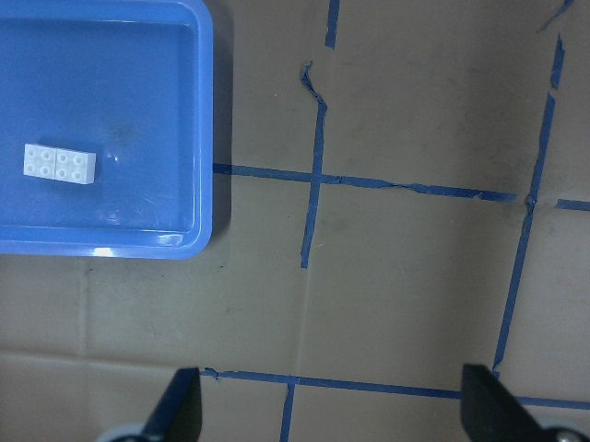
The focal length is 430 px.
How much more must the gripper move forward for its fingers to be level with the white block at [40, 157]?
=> 29.1 centimetres
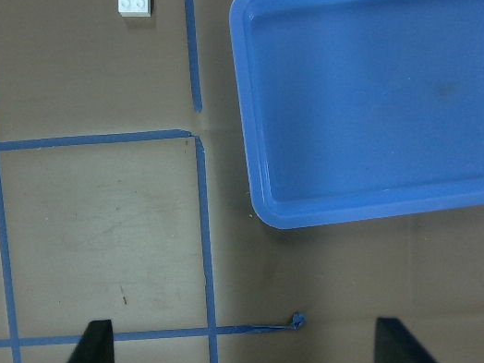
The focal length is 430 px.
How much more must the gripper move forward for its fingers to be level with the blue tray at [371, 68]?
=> 34.4 centimetres
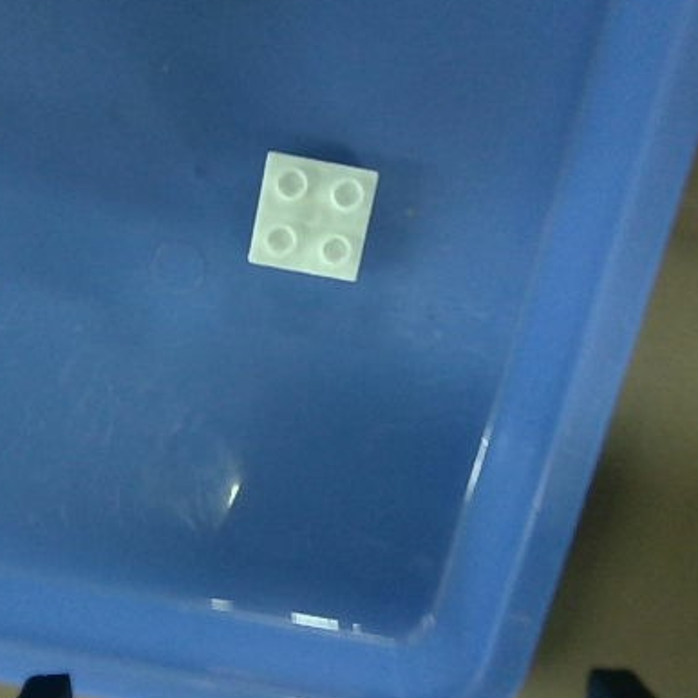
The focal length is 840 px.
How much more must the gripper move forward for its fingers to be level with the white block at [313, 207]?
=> 9.6 centimetres
